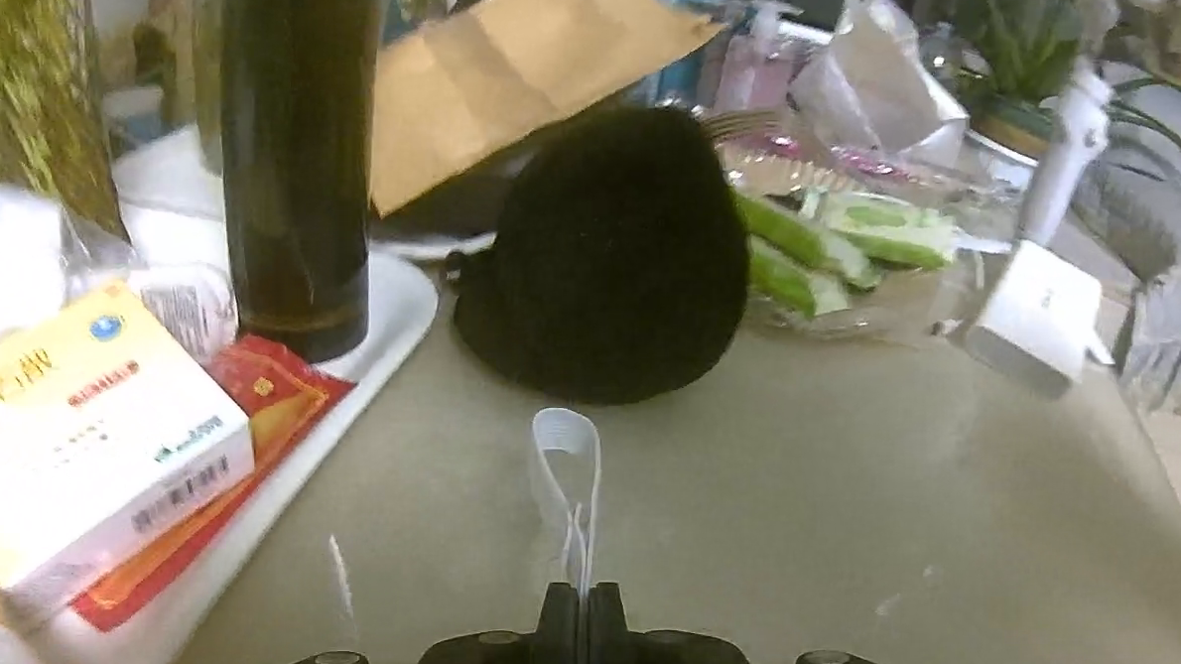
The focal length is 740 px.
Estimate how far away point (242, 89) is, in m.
0.23
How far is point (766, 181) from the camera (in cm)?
51.8
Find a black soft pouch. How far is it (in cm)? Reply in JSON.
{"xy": [612, 266], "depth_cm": 28.2}
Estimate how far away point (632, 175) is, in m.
0.28
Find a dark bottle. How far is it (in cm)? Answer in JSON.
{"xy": [298, 118], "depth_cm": 24.0}
